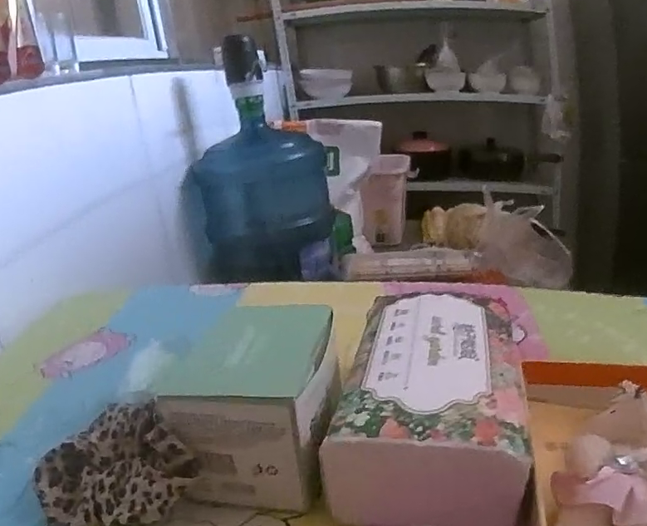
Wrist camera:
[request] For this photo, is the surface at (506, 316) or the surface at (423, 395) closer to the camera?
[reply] The surface at (423, 395).
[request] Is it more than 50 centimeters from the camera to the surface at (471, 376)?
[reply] Nope.
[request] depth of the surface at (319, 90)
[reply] 184.8 centimeters.
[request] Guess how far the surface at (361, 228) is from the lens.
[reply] 135.1 centimeters.
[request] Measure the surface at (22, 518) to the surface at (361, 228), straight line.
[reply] 118.7 centimeters.
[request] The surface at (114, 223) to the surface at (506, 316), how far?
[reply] 59.7 centimeters.
